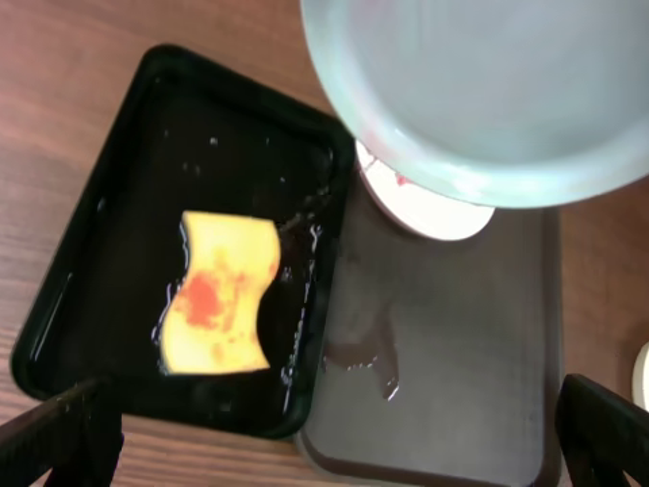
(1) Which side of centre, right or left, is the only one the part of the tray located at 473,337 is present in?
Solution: right
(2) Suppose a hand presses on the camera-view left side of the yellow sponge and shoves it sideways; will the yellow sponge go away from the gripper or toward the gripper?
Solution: toward the gripper
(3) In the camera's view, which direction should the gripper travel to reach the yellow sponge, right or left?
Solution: left
